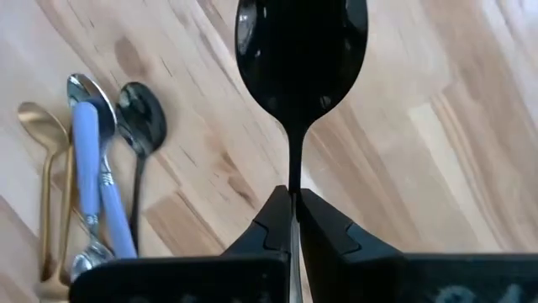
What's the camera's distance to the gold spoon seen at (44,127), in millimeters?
212 mm
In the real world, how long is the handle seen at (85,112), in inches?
3.4 in
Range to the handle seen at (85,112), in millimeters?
202 mm
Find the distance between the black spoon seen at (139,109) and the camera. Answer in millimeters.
205 mm
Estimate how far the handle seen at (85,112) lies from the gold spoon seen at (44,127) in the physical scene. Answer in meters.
0.041 m
